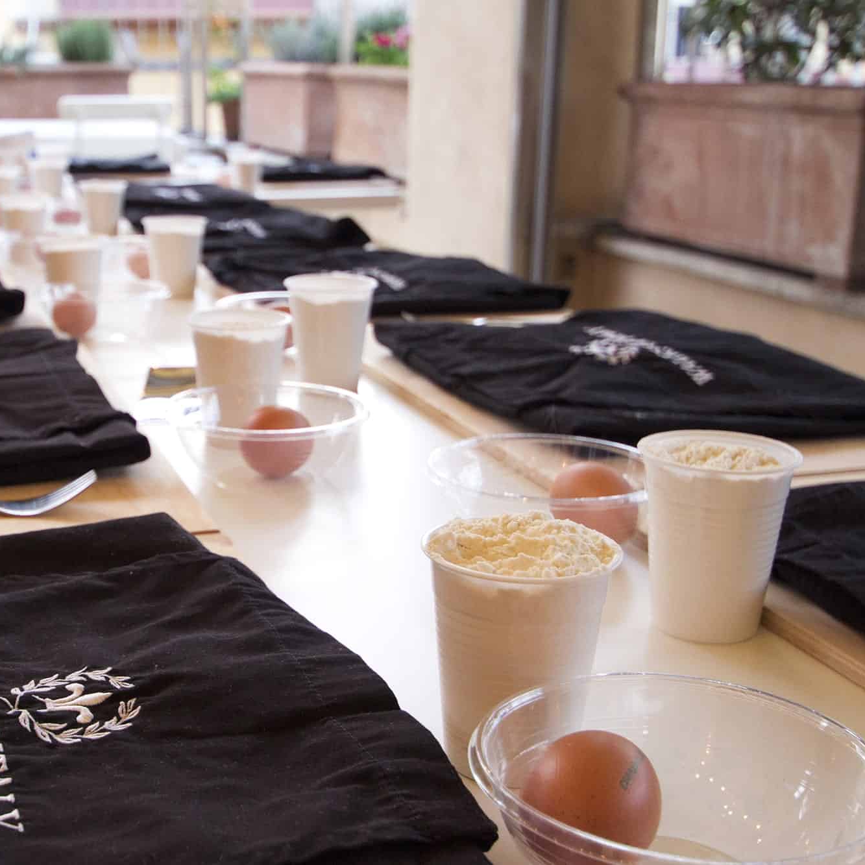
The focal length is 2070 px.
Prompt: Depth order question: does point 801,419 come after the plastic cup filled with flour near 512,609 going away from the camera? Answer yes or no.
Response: Yes

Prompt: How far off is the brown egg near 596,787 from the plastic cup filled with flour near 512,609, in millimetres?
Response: 91 millimetres

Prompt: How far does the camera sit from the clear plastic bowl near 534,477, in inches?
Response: 43.1 inches

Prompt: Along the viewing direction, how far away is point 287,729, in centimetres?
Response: 77.7 centimetres

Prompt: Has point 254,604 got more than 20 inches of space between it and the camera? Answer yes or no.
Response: Yes

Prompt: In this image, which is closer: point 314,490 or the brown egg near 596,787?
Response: The brown egg near 596,787

